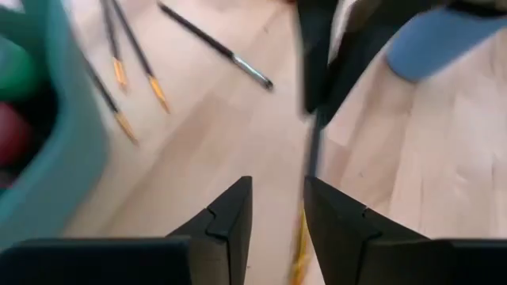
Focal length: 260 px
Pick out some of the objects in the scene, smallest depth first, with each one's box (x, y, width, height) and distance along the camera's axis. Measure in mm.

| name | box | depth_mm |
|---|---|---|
| red ball | [0, 103, 32, 64] | 120 |
| green ball | [0, 36, 41, 65] | 128 |

